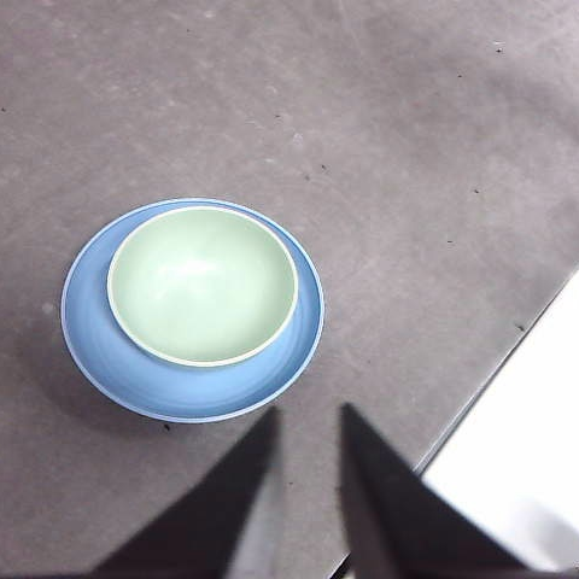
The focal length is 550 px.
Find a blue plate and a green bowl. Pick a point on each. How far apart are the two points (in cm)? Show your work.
Blue plate: at (159, 389), depth ~ 38.3 cm
Green bowl: at (202, 280), depth ~ 45.7 cm
Difference in the image plane ~ 7.8 cm
Depth difference = 45.7 - 38.3 = 7.4 cm
Distance = sqrt(difference in the image plane**2 + depth difference**2) = sqrt(7.8**2 + 7.4**2) = 10.8 cm
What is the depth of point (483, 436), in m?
0.442
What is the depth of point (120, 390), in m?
0.373
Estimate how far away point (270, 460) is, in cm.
9.6
